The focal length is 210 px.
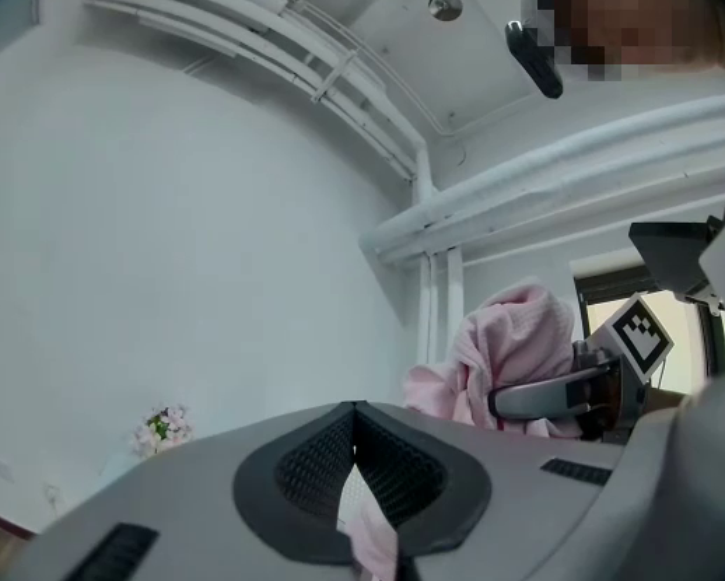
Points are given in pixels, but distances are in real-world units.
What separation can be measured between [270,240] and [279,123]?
2.978 feet

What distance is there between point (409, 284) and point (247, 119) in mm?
1672

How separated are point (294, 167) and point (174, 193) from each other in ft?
2.398

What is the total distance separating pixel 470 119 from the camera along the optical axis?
4.980 ft

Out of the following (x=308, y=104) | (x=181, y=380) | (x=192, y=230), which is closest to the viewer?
(x=181, y=380)

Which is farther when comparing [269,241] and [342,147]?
[342,147]

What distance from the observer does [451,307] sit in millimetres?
1162

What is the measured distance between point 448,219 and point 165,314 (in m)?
1.500

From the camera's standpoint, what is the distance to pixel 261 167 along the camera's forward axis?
104.2 centimetres

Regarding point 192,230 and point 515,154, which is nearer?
point 192,230

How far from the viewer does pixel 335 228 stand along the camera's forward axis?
52.67 inches

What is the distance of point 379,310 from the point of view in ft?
4.857

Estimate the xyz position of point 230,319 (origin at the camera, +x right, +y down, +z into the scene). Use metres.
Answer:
(-0.569, 0.124, 0.811)

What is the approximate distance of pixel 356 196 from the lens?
1.550 m

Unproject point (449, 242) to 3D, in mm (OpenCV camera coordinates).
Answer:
(536, -294, 1236)

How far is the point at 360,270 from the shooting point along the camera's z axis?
4.663ft

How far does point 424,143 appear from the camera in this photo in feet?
4.579

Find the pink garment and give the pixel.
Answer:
(515, 346)
